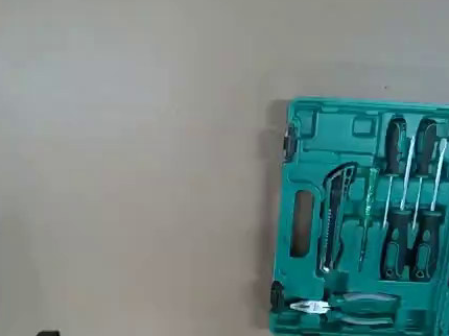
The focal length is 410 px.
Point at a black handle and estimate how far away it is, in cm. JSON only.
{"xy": [394, 257], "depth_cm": 59.4}
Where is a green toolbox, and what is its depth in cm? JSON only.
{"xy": [407, 231], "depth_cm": 58.5}
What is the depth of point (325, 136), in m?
0.57
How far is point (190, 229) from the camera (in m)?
0.62
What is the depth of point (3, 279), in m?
0.64
